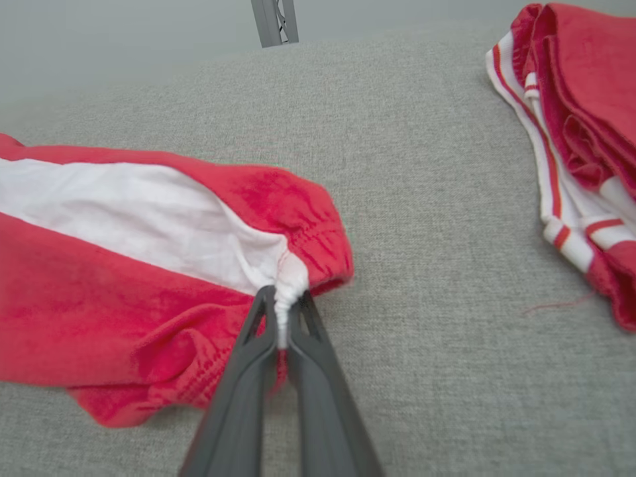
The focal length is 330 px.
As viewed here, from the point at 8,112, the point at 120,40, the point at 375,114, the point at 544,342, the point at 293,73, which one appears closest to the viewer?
the point at 544,342

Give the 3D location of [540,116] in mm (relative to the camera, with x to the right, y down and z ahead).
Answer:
(106, -58, 172)

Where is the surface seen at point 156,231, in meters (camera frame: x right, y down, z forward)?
(-0.064, -0.003, 0.123)

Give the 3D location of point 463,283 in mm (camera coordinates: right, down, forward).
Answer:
(54, 17, 129)

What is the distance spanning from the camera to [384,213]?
0.15m

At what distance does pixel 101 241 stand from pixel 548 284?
0.575 ft

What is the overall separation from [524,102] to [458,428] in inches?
6.76

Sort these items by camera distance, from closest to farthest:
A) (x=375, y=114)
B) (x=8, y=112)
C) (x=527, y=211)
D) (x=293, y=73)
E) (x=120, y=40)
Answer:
(x=527, y=211), (x=375, y=114), (x=293, y=73), (x=8, y=112), (x=120, y=40)

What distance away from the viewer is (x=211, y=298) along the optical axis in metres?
0.12

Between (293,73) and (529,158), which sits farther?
(293,73)

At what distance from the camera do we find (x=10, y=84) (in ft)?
2.10

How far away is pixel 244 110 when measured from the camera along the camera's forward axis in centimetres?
23.0

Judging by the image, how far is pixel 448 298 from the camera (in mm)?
126

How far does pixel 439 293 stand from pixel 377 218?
4.3 cm

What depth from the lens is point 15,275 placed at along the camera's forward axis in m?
0.13

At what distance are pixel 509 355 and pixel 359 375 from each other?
4.9 centimetres

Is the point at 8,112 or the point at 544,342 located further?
the point at 8,112

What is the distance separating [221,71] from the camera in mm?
288

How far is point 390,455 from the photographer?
9.7 centimetres

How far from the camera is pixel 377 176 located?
0.553ft

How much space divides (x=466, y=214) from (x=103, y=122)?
276 millimetres

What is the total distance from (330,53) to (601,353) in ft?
0.90

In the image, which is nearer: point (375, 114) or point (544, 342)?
point (544, 342)
